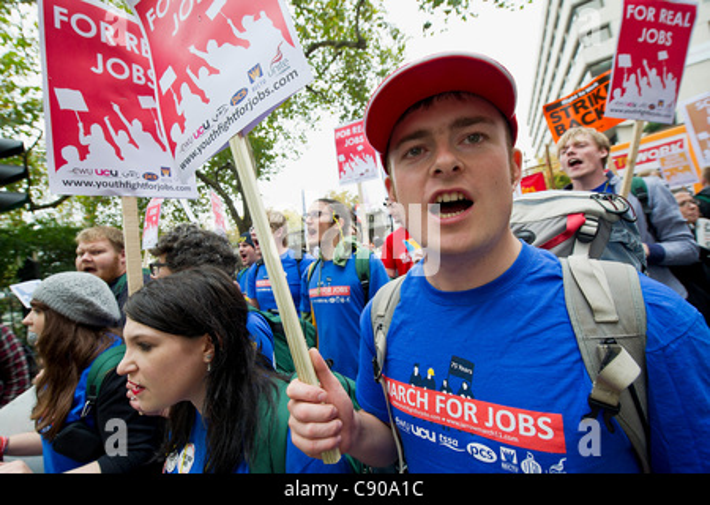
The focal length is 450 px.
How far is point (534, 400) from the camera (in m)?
0.53
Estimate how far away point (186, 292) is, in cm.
83.9
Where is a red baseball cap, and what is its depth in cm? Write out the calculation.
Position in the image: (437, 84)
Endpoints: (365, 111), (510, 74)
Size in the image = sqrt((510 - 365)^2 + (111 - 74)^2) = 150 px
Physical size ≈ 20.8 cm
Depth = focal length * physical size / size in the image = 450 * 20.8 / 150 = 62.4 cm
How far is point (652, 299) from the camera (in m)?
0.53
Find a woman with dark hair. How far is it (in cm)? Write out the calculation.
Position in the image: (209, 379)
Endpoints: (150, 283), (265, 472)
Size in the image = sqrt((265 - 150)^2 + (472 - 283)^2) = 221 px
Physical size ≈ 40.0 cm
Depth = focal length * physical size / size in the image = 450 * 40.0 / 221 = 81.4 cm
